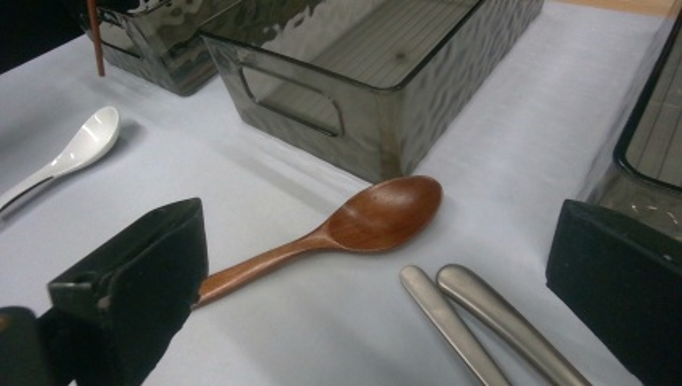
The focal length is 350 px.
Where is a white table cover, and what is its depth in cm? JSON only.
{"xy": [325, 325], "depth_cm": 17.2}
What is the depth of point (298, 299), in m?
0.183
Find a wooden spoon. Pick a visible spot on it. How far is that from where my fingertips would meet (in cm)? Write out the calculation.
Where the fingertips would meet: at (368, 212), depth ≈ 11.2 cm
Wooden spoon: at (386, 213), depth ≈ 19.1 cm
Ahead = object depth − fingertip depth = 19.1 − 11.2 = 7.9 cm
Right of the fingertips ≈ 1.6 cm
Down from the fingertips ≈ 0.5 cm
Total distance = √(ahead² + right² + down²) = √(7.9² + 1.6² + 0.5²) = 8.1 cm
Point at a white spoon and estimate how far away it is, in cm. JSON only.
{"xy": [90, 143], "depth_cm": 27.7}
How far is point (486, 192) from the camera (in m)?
0.207
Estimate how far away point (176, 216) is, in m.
0.074
